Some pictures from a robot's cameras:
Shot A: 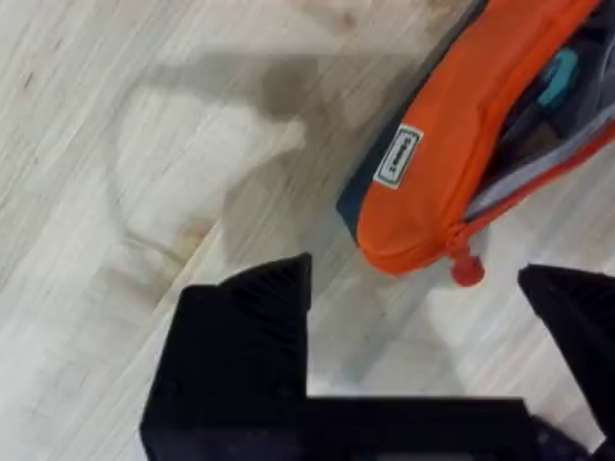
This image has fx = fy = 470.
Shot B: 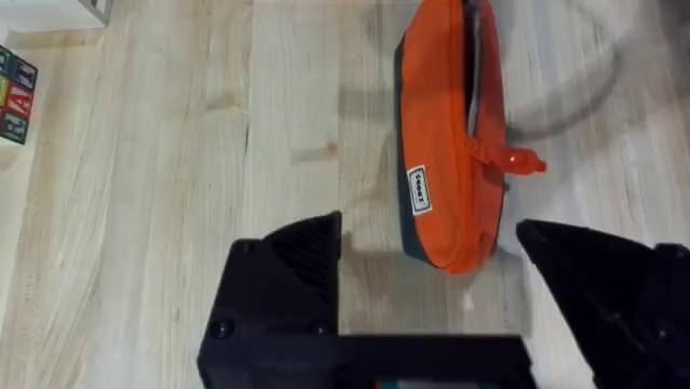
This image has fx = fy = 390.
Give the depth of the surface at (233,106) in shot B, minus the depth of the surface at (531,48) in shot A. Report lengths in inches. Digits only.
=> 6.6
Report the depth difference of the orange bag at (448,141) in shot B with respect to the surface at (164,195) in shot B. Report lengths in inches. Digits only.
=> -4.5
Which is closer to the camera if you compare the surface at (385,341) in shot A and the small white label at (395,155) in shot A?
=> small white label at (395,155) in shot A
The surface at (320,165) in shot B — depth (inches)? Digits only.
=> 14.6
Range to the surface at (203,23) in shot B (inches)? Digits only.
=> 16.7
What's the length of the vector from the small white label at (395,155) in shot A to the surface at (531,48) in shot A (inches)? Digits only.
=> 3.5
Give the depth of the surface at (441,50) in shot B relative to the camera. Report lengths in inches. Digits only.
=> 11.5
